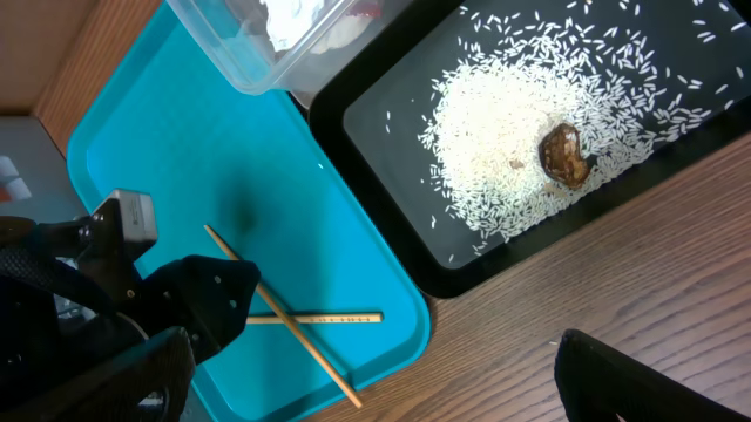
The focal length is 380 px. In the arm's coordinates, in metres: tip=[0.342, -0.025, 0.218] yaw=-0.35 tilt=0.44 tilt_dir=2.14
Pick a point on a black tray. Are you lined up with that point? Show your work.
Black tray: pixel (358, 158)
Spot straight below the gripper: (472, 210)
Gap right in the image ≈ -0.097 m
Gap up in the image ≈ 0.038 m
Image right, in the arm's axes = (cos(yaw), sin(yaw)) = (cos(-0.35), sin(-0.35)) = (0.939, -0.343)
Image up, in the arm's axes = (-sin(yaw), cos(yaw)) = (0.343, 0.939)
Move = gap right × image right + gap up × image up = -0.097 × (0.939, -0.343) + 0.038 × (0.343, 0.939) = (-0.078, 0.069) m
Target = tip + move = (0.342, -0.025) + (-0.078, 0.069) = (0.264, 0.044) m
Distance to move = √((-0.078)² + 0.069²) = 0.104 m
Lined up (within 0.02 m)? 0.104 ≥ 0.02, so no
